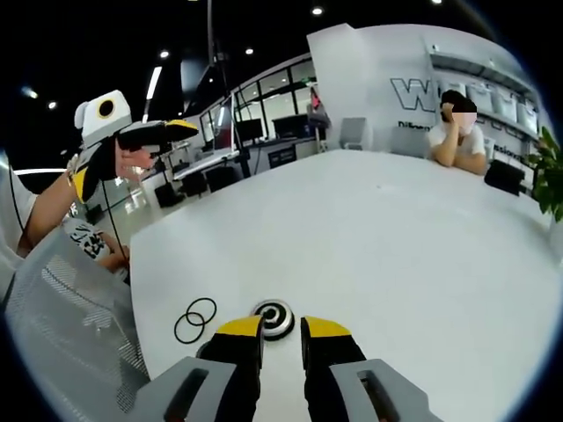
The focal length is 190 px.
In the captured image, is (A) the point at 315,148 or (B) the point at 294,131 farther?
(B) the point at 294,131

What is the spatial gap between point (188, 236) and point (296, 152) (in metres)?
2.214

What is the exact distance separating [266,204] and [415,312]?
38.4cm

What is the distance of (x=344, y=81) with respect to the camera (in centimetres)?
184.9

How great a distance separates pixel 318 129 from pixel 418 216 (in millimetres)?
2454

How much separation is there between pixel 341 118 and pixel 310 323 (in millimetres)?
2641

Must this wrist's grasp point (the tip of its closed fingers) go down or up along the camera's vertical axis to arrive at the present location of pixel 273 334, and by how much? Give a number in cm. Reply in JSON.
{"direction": "down", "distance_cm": 3.8}

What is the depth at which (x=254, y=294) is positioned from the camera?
8.37 inches

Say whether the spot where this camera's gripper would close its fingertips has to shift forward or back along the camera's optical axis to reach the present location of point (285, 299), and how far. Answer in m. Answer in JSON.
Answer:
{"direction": "forward", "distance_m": 0.075}

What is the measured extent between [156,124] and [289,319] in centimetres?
27.8

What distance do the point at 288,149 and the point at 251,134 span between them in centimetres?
84.1

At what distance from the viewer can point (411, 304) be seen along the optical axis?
15.5cm

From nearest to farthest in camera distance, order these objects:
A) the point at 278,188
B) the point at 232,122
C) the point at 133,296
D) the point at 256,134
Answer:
the point at 133,296 → the point at 278,188 → the point at 232,122 → the point at 256,134

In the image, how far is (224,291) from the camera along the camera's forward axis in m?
0.223

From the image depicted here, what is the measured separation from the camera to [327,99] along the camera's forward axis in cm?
212.5

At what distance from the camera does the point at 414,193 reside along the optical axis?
0.388 m

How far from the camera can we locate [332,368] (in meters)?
0.051

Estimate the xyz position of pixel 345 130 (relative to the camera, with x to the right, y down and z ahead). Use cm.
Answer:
(80.8, -122.8, 211.5)

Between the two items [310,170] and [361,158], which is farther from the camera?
[361,158]

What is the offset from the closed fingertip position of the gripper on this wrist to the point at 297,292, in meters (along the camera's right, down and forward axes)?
(0.013, 0.018, 0.082)

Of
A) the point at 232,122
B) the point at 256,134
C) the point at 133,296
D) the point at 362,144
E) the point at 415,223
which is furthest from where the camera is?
the point at 256,134

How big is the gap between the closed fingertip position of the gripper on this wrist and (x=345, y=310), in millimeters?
82

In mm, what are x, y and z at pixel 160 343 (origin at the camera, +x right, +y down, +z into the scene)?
(-145, 140, 150)

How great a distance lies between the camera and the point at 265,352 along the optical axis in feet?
0.477

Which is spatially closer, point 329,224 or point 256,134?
point 329,224

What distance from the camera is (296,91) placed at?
3064 mm

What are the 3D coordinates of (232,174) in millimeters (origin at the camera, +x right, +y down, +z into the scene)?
(-686, -677, 2392)
